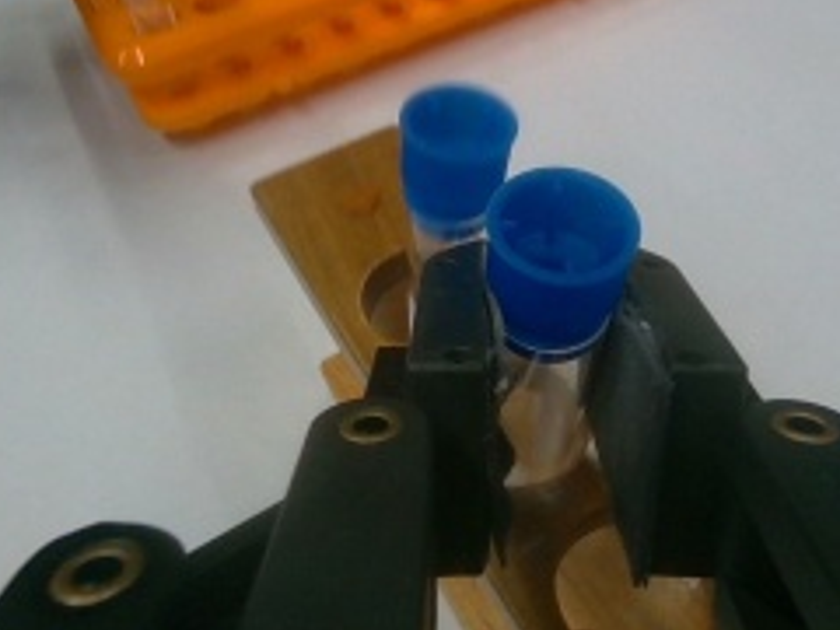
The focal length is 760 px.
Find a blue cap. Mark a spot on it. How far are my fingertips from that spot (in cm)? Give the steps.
Where the fingertips would meet: at (528, 313), depth ~ 11.2 cm
Blue cap: at (565, 218), depth ~ 7.6 cm
Ahead = object depth - fingertip depth = 7.6 - 11.2 = -3.6 cm
Right of the fingertips ~ 0.1 cm
Down from the fingertips ~ -1.2 cm
Total distance = sqrt(ahead**2 + right**2 + down**2) = sqrt((-3.6)**2 + 0.1**2 + (-1.2)**2) = 3.8 cm
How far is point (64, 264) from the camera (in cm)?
26.3
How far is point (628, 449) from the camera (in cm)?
8.0
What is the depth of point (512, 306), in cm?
7.8
